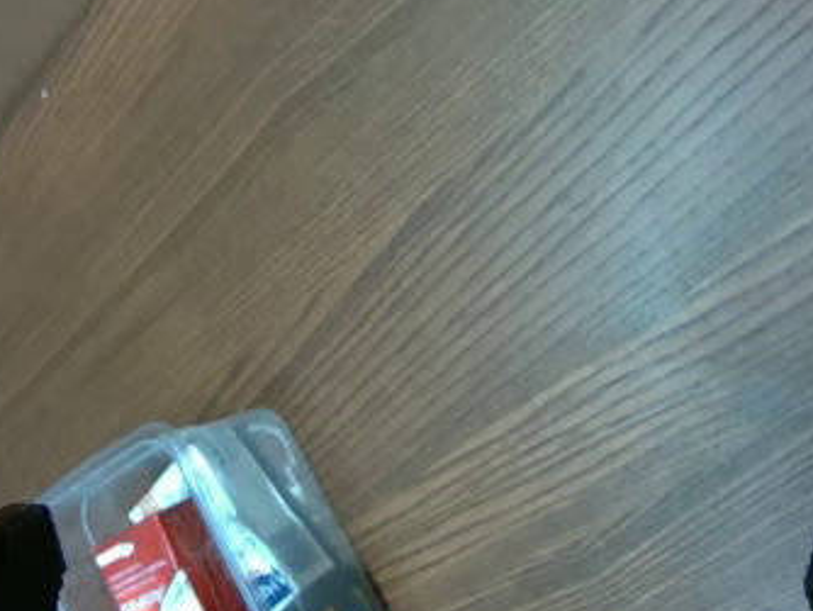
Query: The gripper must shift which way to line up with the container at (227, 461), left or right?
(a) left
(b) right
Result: a
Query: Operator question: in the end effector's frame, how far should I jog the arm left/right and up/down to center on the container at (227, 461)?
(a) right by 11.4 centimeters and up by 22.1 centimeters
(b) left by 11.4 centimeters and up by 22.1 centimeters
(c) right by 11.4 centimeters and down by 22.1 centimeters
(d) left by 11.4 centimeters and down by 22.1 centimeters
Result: d
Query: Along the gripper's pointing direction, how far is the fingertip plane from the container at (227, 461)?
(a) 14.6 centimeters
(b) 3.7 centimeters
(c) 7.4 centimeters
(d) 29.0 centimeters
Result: d
